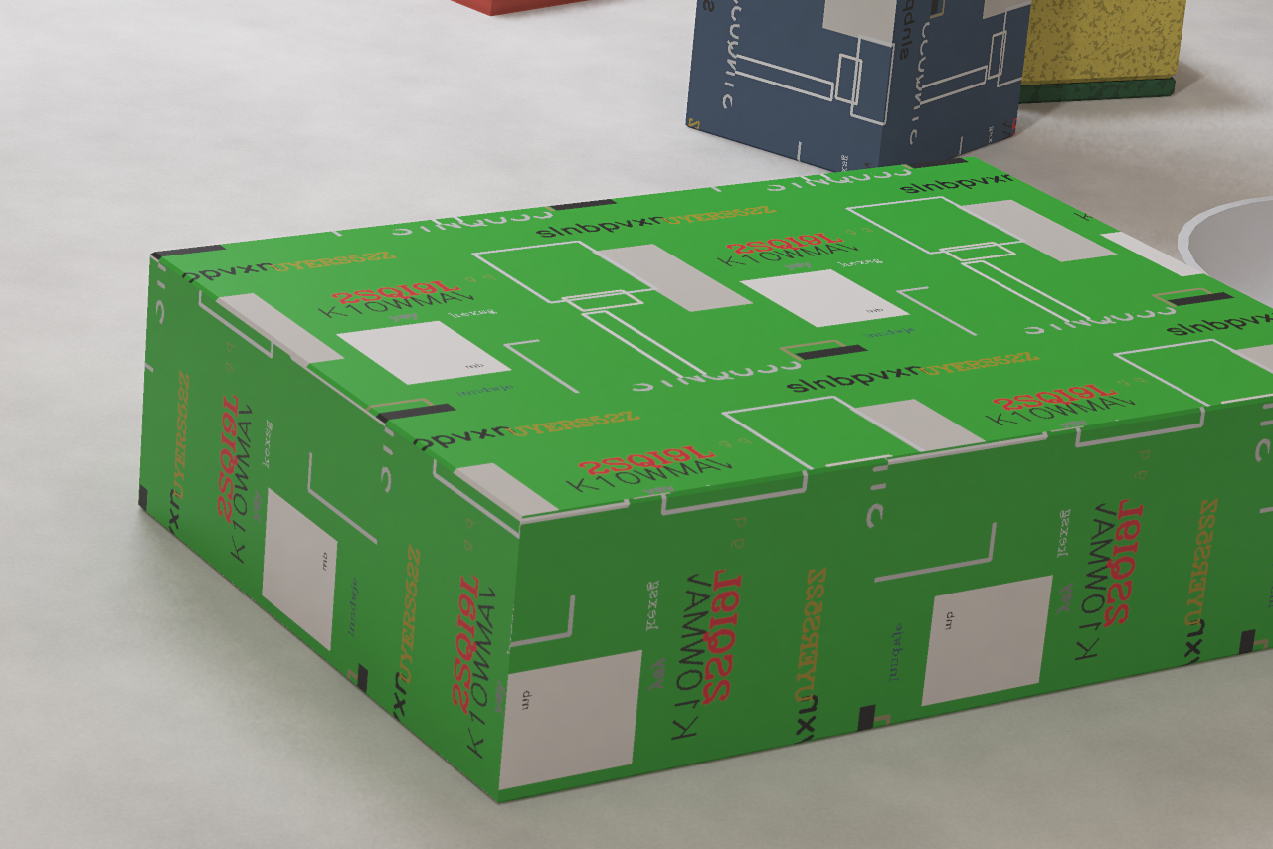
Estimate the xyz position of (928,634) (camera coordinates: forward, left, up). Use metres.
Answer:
(0.904, -0.062, -0.045)

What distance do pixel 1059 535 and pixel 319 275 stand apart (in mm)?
177

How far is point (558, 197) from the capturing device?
1222 mm

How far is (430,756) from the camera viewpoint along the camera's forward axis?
875 mm

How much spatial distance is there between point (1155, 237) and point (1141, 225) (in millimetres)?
11

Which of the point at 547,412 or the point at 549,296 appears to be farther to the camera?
the point at 549,296

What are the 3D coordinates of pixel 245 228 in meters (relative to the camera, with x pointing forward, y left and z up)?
(1.174, 0.108, 0.054)

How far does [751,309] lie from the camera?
0.959 m

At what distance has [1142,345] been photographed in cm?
95.9

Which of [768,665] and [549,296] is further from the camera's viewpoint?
[549,296]

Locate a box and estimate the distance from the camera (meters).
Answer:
(718, 461), 0.871 meters

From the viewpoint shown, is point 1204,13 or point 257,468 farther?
point 1204,13

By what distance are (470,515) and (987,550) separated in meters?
0.121

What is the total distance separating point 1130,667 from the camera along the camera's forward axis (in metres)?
0.941

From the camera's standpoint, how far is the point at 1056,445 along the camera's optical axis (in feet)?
2.968

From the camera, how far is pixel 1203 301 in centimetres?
99.1

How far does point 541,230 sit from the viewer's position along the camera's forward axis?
99.8 cm

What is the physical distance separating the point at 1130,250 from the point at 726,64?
282 millimetres
